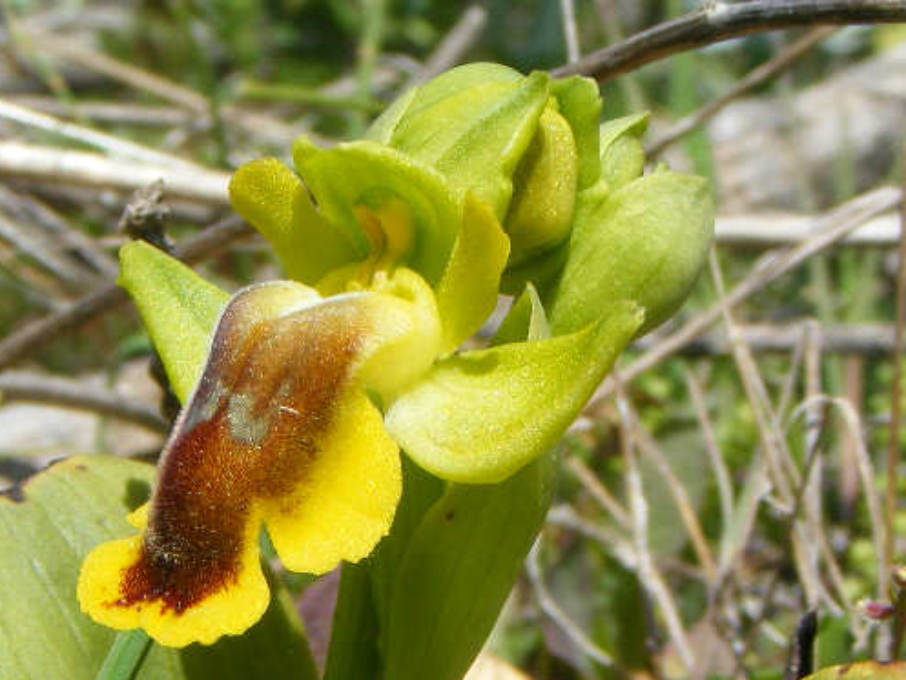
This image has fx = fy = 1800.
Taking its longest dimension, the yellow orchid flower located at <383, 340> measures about 2.5 centimeters.
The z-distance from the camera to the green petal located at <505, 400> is 6.2 centimeters.
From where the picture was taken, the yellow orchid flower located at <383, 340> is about 6.4 centimeters away.
